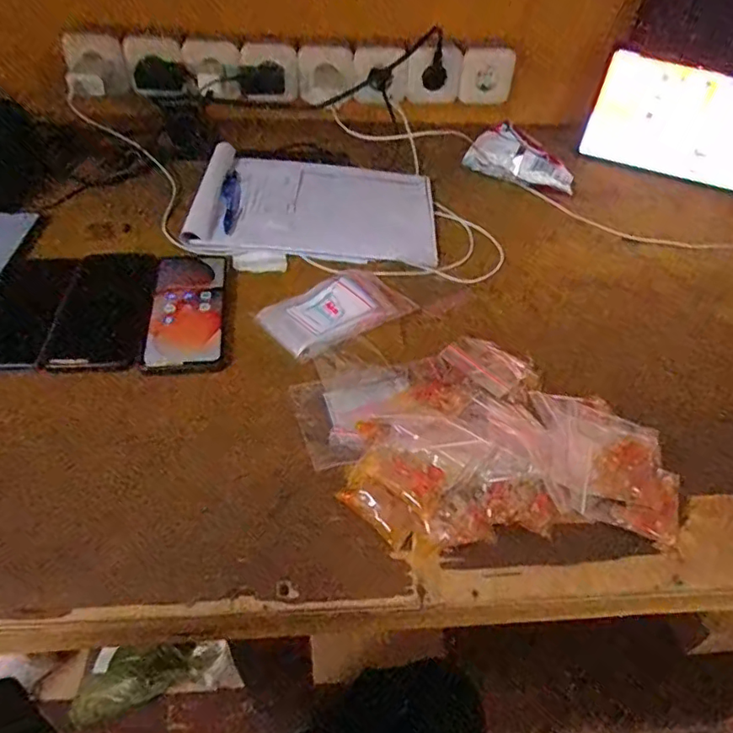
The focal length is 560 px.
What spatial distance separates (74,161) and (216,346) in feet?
2.059

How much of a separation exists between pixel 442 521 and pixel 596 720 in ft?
2.527

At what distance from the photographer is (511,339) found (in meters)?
0.611

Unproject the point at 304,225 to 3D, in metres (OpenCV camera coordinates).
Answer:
(-0.080, -0.182, 0.729)

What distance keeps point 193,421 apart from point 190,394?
0.033m

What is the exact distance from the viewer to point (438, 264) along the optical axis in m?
0.688

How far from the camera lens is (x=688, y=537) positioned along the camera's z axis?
1.473ft

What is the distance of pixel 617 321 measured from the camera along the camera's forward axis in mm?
641

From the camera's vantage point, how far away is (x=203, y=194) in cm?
72.6

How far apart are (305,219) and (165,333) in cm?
26.5

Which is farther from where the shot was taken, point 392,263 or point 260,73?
point 260,73

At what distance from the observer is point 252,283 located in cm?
61.4

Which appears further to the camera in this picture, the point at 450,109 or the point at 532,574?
the point at 450,109

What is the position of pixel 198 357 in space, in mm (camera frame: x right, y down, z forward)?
(-160, -8, 538)

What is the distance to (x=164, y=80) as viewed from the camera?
0.807m

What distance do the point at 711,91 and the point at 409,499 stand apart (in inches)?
31.00

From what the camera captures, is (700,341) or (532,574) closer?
(532,574)

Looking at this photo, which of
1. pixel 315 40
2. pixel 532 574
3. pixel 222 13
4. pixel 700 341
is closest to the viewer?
pixel 532 574

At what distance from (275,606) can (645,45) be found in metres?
0.950

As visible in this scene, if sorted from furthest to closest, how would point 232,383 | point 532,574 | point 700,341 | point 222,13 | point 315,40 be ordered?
1. point 222,13
2. point 315,40
3. point 700,341
4. point 232,383
5. point 532,574

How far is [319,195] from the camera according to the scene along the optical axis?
2.497ft

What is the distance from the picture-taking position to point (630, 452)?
0.483 meters

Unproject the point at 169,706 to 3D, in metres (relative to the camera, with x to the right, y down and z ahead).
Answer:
(-0.296, 0.511, 0.849)
